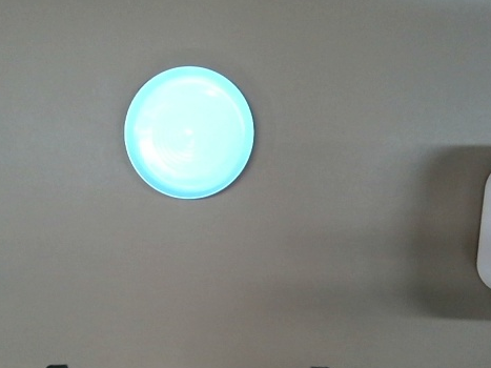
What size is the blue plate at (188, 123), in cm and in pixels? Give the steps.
Actual size: about 18.5 cm
Opposite edges: (189, 66), (189, 198)
Size in pixels = 198 - 66 = 132 px
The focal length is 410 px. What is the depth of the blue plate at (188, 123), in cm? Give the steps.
Depth = focal length * actual size / size in pixels = 410 * 18.5 / 132 = 57.5 cm
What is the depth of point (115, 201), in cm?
61.6
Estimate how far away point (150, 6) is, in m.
0.58
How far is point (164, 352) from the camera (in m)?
0.64
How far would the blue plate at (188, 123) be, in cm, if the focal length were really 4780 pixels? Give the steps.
Depth = focal length * actual size / size in pixels = 4780 * 18.5 / 132 = 669.9 cm
